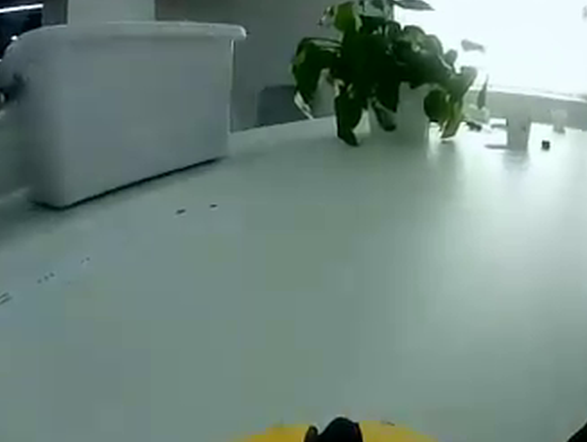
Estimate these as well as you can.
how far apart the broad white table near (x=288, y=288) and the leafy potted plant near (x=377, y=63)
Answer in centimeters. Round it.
The broad white table near (x=288, y=288) and the leafy potted plant near (x=377, y=63) are 60 cm apart.
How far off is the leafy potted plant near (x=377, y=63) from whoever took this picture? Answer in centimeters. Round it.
From the viewpoint of this photo, the leafy potted plant near (x=377, y=63) is 68 cm away.
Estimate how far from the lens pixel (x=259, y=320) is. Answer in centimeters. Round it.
The camera is separated from pixel (x=259, y=320) by 19 cm.
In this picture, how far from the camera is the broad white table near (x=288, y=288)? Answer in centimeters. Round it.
The broad white table near (x=288, y=288) has a depth from the camera of 22 cm.
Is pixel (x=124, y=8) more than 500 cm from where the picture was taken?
no
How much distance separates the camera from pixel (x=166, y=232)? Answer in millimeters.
Seen from the camera, pixel (x=166, y=232) lies at a depth of 334 mm.
